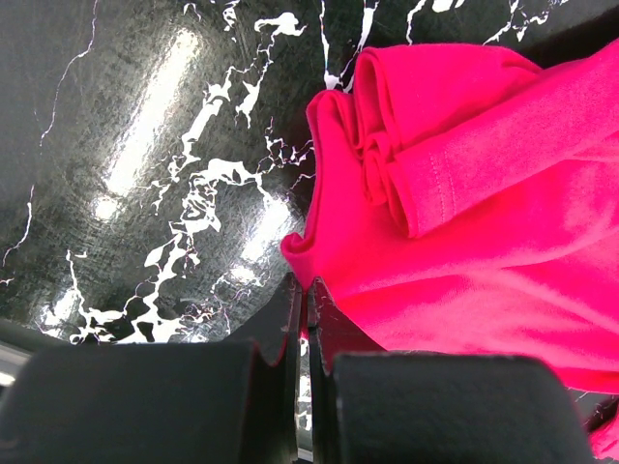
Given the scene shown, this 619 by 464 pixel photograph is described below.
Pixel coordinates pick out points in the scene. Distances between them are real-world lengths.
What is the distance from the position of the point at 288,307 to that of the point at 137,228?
0.453 feet

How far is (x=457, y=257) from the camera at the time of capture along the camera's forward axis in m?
0.191

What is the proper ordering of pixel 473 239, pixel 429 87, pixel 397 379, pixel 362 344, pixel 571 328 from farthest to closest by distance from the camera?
1. pixel 571 328
2. pixel 473 239
3. pixel 429 87
4. pixel 362 344
5. pixel 397 379

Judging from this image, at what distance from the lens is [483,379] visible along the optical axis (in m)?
0.032

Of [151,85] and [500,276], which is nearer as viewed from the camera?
[151,85]

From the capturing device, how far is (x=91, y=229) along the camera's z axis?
20.8 cm

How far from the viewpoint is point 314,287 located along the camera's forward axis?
138 millimetres

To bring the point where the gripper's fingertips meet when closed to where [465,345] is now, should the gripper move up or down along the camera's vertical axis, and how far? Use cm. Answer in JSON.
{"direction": "down", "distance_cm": 5.0}

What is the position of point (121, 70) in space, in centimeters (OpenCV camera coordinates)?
(-9.0, -7.9, 17.8)

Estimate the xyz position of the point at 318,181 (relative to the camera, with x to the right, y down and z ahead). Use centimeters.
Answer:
(0.4, -2.5, 17.6)

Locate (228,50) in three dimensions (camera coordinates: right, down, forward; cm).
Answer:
(-3.9, -8.9, 17.9)

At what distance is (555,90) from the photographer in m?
0.166

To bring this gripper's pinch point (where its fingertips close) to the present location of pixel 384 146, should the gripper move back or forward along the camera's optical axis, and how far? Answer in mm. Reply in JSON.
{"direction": "forward", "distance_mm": 23}

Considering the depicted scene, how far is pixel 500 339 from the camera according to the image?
0.797ft

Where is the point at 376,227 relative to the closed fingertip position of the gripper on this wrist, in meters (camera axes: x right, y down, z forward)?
(0.034, -0.023, 0.035)

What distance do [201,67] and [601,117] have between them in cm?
18.8

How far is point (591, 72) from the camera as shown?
0.549 ft

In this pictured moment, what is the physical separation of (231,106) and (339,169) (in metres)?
0.064

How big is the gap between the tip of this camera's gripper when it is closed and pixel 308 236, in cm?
2.6

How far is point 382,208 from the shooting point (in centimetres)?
18.6

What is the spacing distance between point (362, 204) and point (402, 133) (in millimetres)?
37

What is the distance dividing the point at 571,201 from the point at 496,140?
81 millimetres

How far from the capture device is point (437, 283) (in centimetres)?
20.4

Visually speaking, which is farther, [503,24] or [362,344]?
[503,24]

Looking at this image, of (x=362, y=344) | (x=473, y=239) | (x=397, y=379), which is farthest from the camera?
(x=473, y=239)

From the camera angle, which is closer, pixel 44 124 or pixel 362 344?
pixel 362 344

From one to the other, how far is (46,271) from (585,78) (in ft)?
0.966
